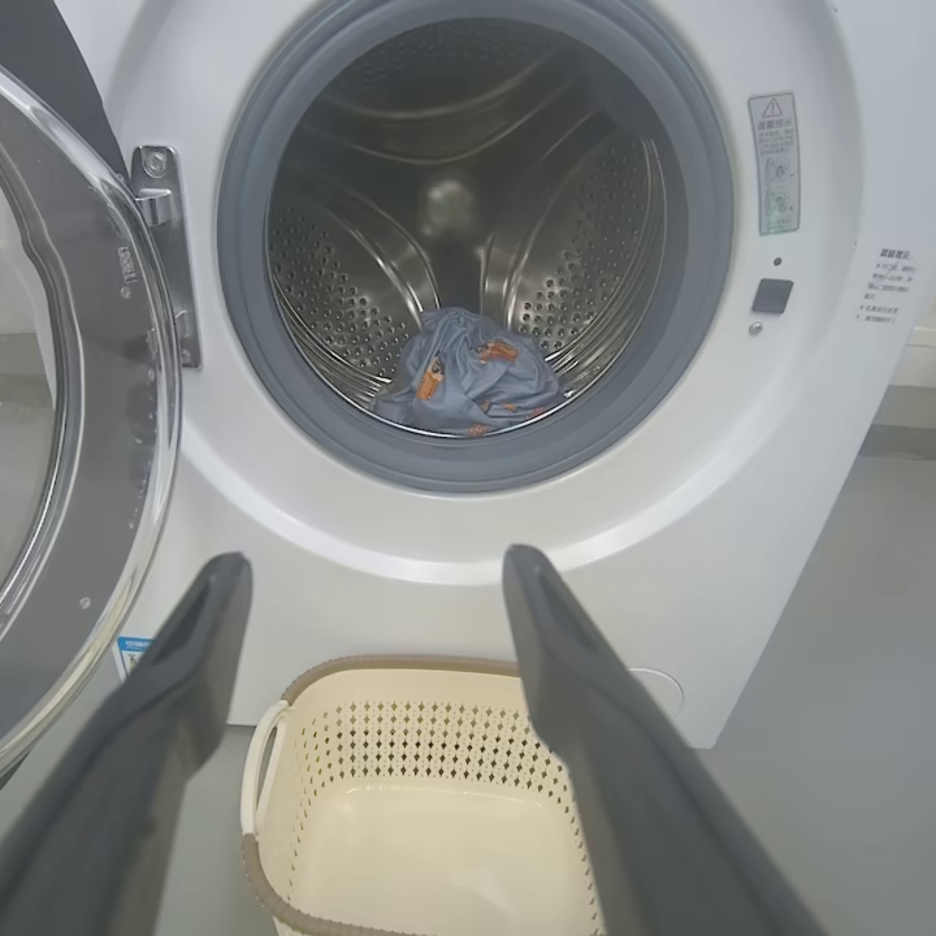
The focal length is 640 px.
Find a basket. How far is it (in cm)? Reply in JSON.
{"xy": [410, 820], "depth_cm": 55.4}
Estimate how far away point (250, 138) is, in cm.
36.8
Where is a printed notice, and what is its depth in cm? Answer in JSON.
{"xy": [774, 105], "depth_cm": 34.5}
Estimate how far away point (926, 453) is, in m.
1.250
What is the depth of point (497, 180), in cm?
67.8
